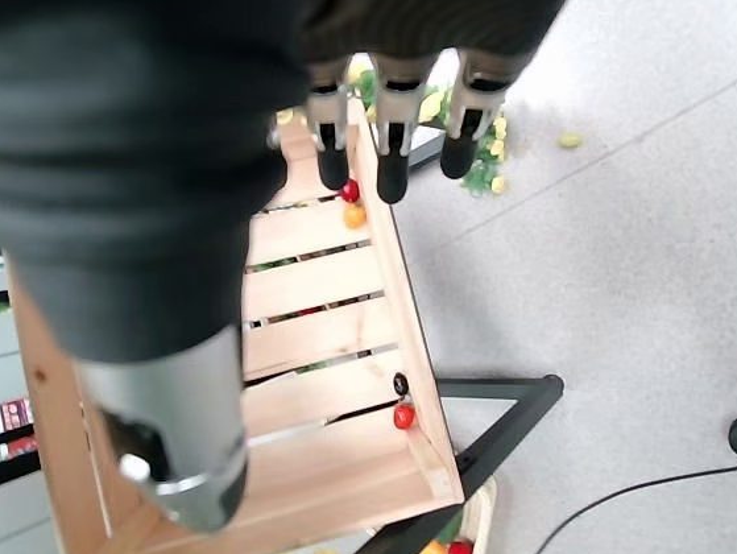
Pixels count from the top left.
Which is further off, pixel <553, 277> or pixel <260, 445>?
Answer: pixel <553, 277>
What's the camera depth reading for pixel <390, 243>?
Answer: 44.5 cm
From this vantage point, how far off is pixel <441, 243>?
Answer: 102.4 cm
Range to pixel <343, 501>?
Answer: 42.8 cm
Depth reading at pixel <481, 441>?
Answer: 57.5 cm
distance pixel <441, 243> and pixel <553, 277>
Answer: 27.8 cm
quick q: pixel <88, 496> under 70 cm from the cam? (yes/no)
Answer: yes
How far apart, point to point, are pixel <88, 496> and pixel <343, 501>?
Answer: 23.9 cm
